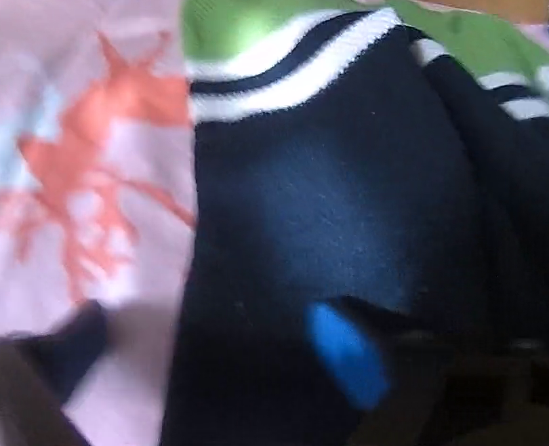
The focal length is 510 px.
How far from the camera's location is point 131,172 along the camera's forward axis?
0.20 m

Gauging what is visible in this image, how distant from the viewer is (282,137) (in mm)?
226

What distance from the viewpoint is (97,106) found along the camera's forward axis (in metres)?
0.23

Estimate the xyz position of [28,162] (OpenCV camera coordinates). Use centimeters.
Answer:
(-10.4, -2.5, 19.3)

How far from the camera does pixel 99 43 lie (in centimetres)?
29.1

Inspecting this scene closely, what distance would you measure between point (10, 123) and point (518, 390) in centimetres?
22.8

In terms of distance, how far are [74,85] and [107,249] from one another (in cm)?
12.1

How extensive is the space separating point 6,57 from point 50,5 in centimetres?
10.8

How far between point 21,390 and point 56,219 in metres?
0.11

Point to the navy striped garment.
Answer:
[314, 161]

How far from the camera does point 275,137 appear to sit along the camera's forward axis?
0.742ft

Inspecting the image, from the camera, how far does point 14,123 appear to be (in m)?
0.21

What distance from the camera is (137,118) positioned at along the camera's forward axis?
231mm

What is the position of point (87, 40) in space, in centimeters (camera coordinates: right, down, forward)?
(-11.8, -11.7, 29.1)

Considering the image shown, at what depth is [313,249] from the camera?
18.4 cm
